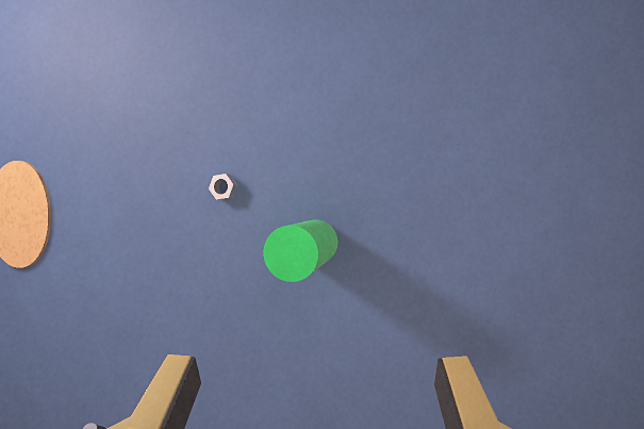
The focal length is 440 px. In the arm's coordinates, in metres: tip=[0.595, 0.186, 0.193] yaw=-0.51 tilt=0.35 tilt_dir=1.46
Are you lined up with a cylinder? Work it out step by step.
Cylinder: pixel (299, 249)
Spot straight below the gripper: (356, 294)
Error right in the picture ≈ -0.022 m
Error up in the picture ≈ 0.037 m
Picture right, in the arm's axes = (cos(yaw), sin(yaw)) = (cos(-0.51), sin(-0.51)) = (0.873, -0.488)
Picture up, in the arm's axes = (-sin(yaw), cos(yaw)) = (0.488, 0.873)
Move = error right × picture right + error up × picture up = -0.022 × (0.873, -0.488) + 0.037 × (0.488, 0.873) = (-0.001, 0.043) m
Goal = tip + move = (0.595, 0.186) + (-0.001, 0.043) = (0.594, 0.229) m
Length of the move = √((-0.001)² + 0.043²) = 0.043 m
Lined up (within 0.02 m)? 0.043 ≥ 0.02, so no
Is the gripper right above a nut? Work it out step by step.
Nut: pixel (216, 183)
Spot straight below the gripper: (356, 294)
Error right in the picture ≈ -0.094 m
Error up in the picture ≈ 0.074 m
Picture right, in the arm's axes = (cos(yaw), sin(yaw)) = (cos(-0.51), sin(-0.51)) = (0.873, -0.488)
Picture up, in the arm's axes = (-sin(yaw), cos(yaw)) = (0.488, 0.873)
Move = error right × picture right + error up × picture up = -0.094 × (0.873, -0.488) + 0.074 × (0.488, 0.873) = (-0.046, 0.110) m
Goal = tip + move = (0.595, 0.186) + (-0.046, 0.110) = (0.549, 0.296) m
Length of the move = √((-0.046)² + 0.110²) = 0.119 m
Lined up (within 0.02 m)? 0.119 ≥ 0.02, so no
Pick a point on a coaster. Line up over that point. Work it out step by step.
Coaster: pixel (18, 214)
Spot straight below the gripper: (356, 294)
Error right in the picture ≈ -0.302 m
Error up in the picture ≈ 0.054 m
Picture right, in the arm's axes = (cos(yaw), sin(yaw)) = (cos(-0.51), sin(-0.51)) = (0.873, -0.488)
Picture up, in the arm's axes = (-sin(yaw), cos(yaw)) = (0.488, 0.873)
Move = error right × picture right + error up × picture up = -0.302 × (0.873, -0.488) + 0.054 × (0.488, 0.873) = (-0.237, 0.195) m
Goal = tip + move = (0.595, 0.186) + (-0.237, 0.195) = (0.358, 0.381) m
Length of the move = √((-0.237)² + 0.195²) = 0.307 m
Lined up to begin with (within 0.02 m)? 0.307 ≥ 0.02, so no
